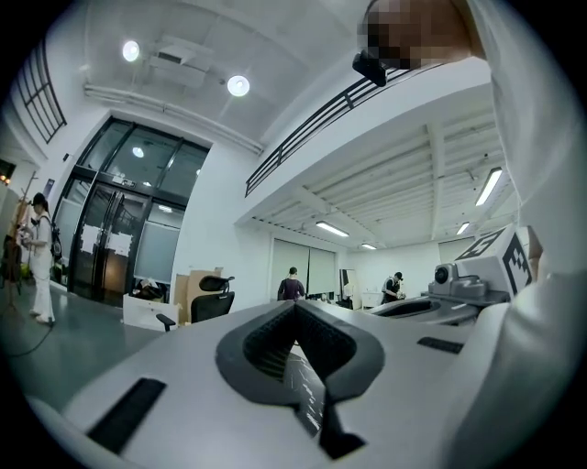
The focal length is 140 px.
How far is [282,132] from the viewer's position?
129.86 inches

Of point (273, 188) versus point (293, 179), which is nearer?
point (293, 179)

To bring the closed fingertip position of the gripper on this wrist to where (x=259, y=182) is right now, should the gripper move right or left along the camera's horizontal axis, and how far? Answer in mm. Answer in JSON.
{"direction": "left", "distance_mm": 834}

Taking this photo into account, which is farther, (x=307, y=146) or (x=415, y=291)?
(x=415, y=291)

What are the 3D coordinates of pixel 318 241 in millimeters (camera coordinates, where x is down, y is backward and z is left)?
(301, -5395, -973)

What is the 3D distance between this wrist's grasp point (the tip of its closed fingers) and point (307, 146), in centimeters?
192.5

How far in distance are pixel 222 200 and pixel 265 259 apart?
6.448 ft

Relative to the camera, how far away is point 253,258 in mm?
3552

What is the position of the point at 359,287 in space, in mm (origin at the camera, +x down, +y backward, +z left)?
(2471, -5801, -3037)

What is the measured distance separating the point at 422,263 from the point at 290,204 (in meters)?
5.61

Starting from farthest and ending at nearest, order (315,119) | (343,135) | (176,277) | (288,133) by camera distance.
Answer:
(288,133), (176,277), (315,119), (343,135)

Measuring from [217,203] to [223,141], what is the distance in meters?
2.06

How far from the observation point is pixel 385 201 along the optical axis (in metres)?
2.40

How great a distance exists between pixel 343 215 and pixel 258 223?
2258mm

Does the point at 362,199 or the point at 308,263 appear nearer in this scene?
the point at 362,199

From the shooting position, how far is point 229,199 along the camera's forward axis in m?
3.39

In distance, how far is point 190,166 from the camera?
310.8 centimetres

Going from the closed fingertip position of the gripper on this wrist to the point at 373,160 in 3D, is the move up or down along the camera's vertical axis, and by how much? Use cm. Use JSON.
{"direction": "up", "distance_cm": 102.2}

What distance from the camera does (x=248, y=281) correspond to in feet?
10.88

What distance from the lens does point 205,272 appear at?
2.68 meters

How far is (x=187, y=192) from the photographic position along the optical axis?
297.8 centimetres

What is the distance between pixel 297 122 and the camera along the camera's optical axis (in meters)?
2.77

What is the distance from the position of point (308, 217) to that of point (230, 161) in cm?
278.6

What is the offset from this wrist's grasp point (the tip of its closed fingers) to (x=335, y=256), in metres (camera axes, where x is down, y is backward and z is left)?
(0.963, -6.000, -1.865)

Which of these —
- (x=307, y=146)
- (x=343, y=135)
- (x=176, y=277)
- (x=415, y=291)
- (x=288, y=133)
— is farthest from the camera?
(x=415, y=291)

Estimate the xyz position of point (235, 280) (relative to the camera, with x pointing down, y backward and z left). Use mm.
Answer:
(1143, -3112, 1424)

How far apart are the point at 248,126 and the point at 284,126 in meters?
1.11
